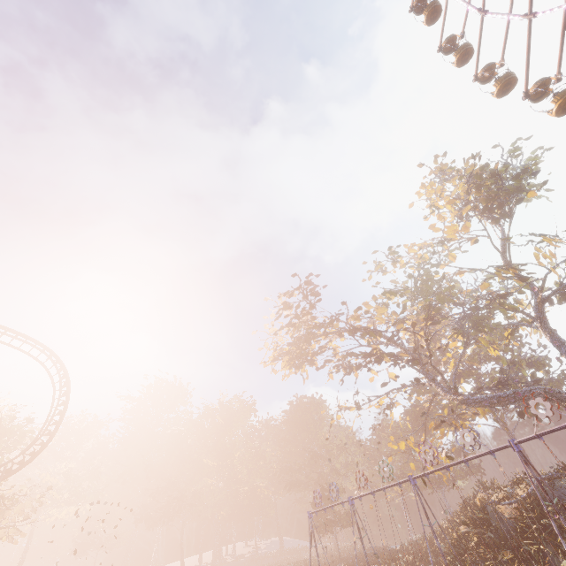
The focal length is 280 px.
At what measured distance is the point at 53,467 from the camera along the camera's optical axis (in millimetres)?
54531

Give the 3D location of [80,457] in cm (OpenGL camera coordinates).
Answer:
(-4209, -3622, -5869)

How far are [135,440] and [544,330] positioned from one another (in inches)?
2882

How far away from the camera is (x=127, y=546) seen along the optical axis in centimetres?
5934

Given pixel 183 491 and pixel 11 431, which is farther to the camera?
pixel 183 491

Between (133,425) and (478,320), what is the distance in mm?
81866

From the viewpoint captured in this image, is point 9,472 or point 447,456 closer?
point 447,456

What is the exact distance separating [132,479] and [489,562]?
66624mm

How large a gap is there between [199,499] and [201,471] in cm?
676

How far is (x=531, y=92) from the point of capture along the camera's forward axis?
19484 mm

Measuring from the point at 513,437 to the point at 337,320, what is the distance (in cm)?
3670

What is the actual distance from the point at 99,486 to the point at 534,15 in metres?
90.0

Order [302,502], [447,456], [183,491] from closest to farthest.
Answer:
[447,456] < [183,491] < [302,502]

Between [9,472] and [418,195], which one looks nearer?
[9,472]

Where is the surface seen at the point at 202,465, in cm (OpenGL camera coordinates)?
(-1736, -3961, -6138)

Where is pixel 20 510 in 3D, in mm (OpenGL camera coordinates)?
(-27406, -23801, -29578)

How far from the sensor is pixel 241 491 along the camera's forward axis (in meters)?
77.3

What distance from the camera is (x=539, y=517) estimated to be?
15977mm

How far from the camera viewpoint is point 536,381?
26.8 metres

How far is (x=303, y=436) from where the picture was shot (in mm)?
60094

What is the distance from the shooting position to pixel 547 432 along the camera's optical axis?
34.4ft

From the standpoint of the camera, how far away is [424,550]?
28.7 meters

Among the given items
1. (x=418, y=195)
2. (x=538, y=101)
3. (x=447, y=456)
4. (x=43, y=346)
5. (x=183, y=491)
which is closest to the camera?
(x=447, y=456)
